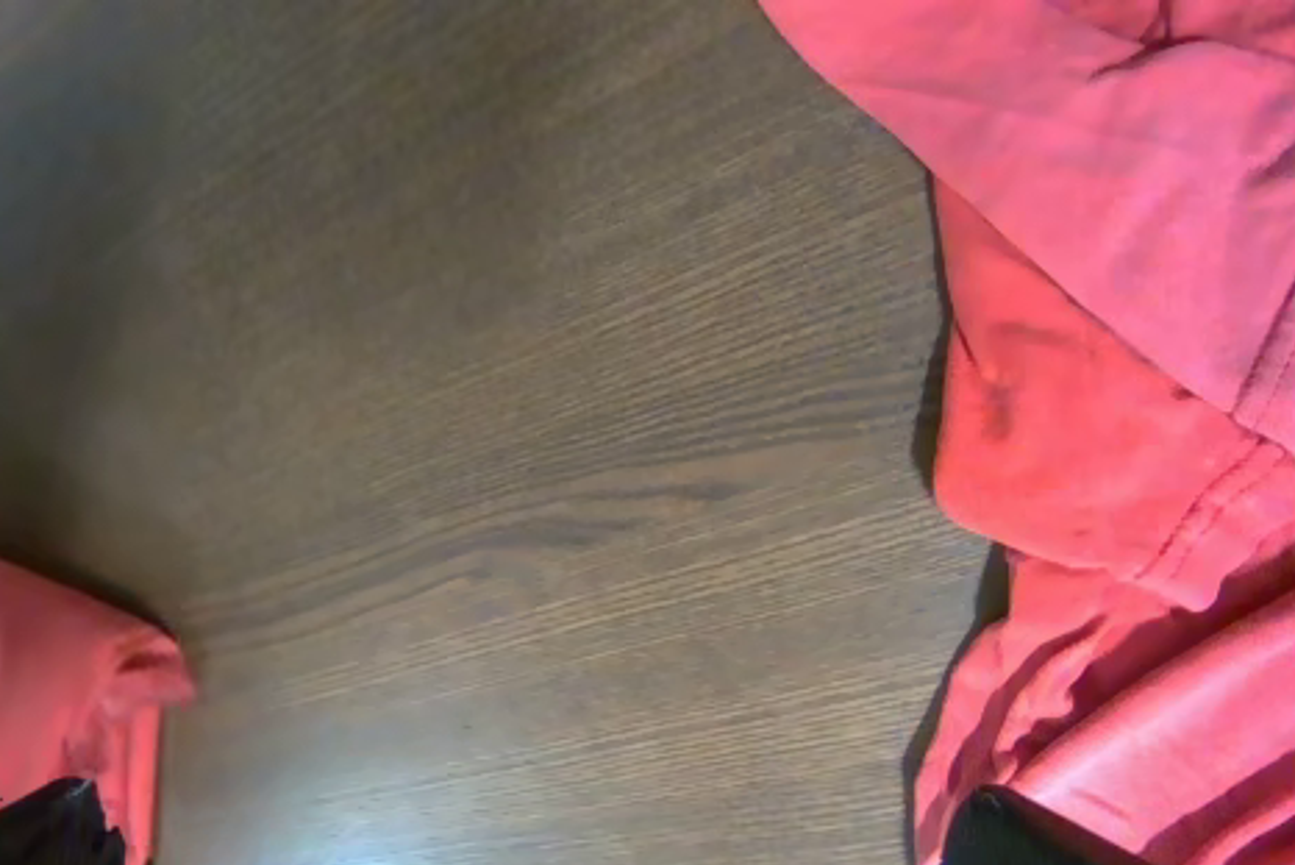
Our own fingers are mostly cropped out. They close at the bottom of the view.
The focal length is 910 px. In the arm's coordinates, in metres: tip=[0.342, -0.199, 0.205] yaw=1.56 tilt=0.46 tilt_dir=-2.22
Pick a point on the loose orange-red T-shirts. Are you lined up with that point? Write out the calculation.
Loose orange-red T-shirts: at (1204, 418)
Spot straight below the gripper: (778, 509)
Offset right in the picture ≈ 0.109 m
Offset up in the picture ≈ 0.033 m
Picture right, in the arm's axes = (cos(yaw), sin(yaw)) = (cos(1.56), sin(1.56)) = (0.011, 1.000)
Picture up, in the arm's axes = (-sin(yaw), cos(yaw)) = (-1.000, 0.011)
Move = offset right × picture right + offset up × picture up = 0.109 × (0.011, 1.000) + 0.033 × (-1.000, 0.011) = (-0.032, 0.109) m
Goal = tip + move = (0.342, -0.199) + (-0.032, 0.109) = (0.310, -0.090) m
Distance to move = √((-0.032)² + 0.109²) = 0.114 m
Lined up (within 0.02 m)? 0.114 ≥ 0.02, so no
